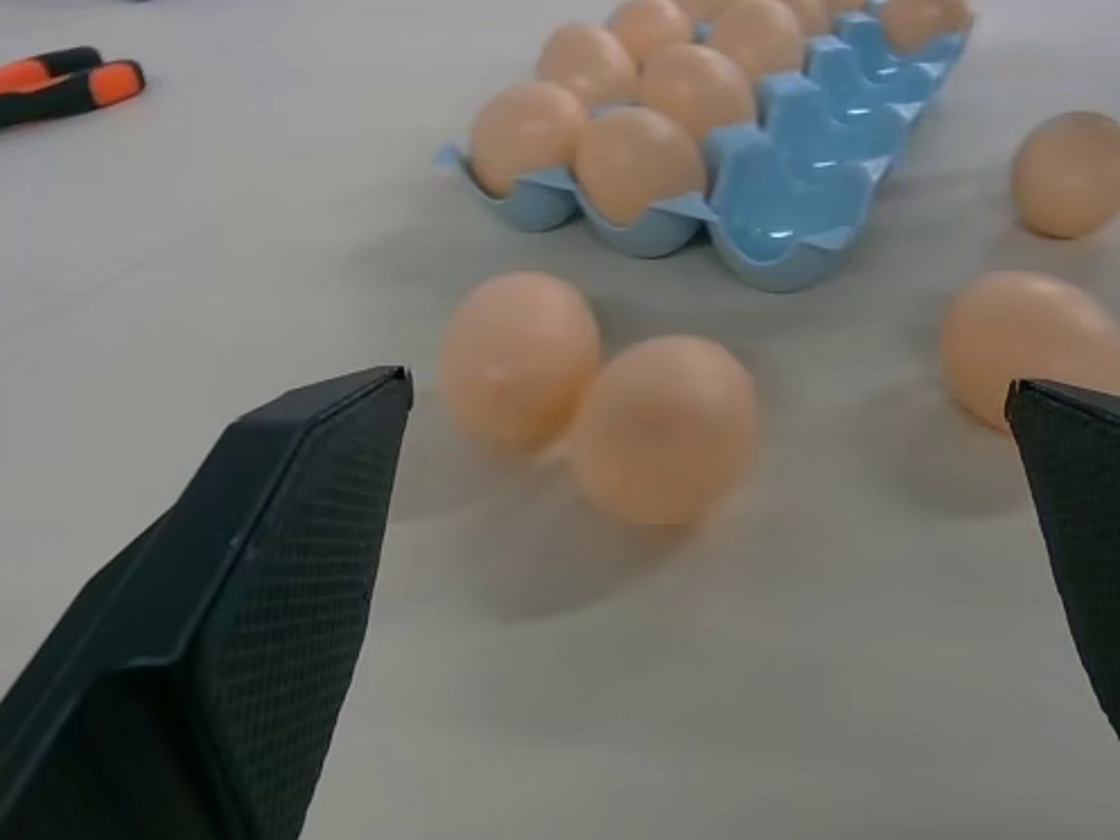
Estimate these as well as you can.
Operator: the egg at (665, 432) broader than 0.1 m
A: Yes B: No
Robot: B
